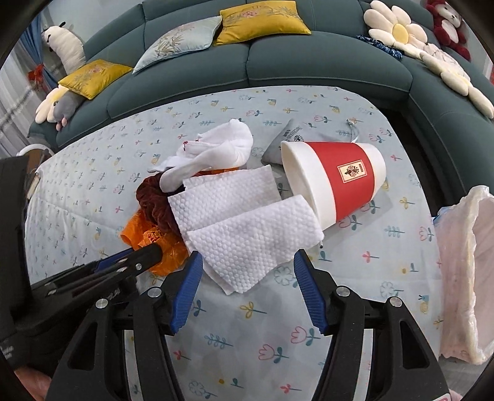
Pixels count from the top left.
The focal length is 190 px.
The white quilted paper towel near (242, 247): how long in cm? Answer in a sentence. -> It measures roughly 8.8 cm.
Find the distance between the white quilted paper towel near (242, 247) and the camera. Give it in cm. Answer in a sentence. -> I'd say 13.7 cm.
